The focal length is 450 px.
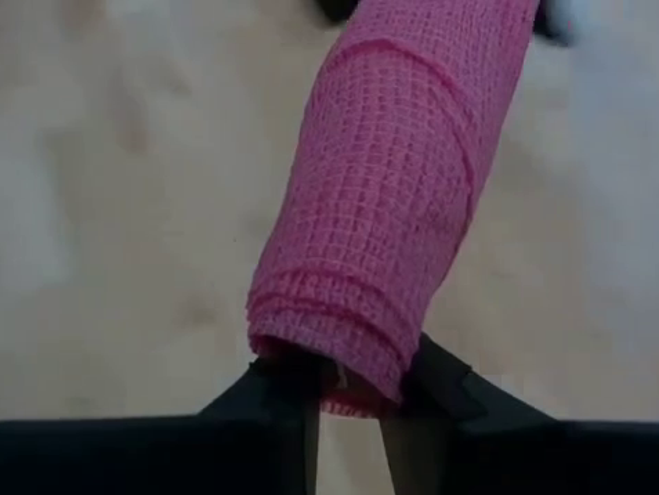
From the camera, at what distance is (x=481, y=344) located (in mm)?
285

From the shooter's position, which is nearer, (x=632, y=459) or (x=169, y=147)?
(x=632, y=459)

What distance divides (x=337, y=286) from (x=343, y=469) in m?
0.225

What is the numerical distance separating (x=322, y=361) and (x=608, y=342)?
27.0 cm

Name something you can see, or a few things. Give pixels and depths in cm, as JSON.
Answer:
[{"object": "bandage", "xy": [393, 221], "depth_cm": 7.5}]

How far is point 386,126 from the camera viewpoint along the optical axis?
3.19 inches

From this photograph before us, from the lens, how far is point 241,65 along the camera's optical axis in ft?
1.266

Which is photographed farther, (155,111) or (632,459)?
(155,111)

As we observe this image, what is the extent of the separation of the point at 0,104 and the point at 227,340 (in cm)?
30.9

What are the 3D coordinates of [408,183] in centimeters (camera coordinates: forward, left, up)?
(7.8, -1.3, 1.1)

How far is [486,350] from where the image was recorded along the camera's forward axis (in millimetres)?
283

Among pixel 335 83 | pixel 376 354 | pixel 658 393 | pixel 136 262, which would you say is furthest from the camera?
pixel 136 262

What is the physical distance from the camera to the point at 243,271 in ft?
1.020

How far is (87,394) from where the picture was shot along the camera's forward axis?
28.2 centimetres

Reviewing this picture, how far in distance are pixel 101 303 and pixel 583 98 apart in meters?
0.391

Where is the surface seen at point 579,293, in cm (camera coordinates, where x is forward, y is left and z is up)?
(29.5, -16.0, -3.0)

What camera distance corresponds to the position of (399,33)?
0.305 ft

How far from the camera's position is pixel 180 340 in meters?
0.294
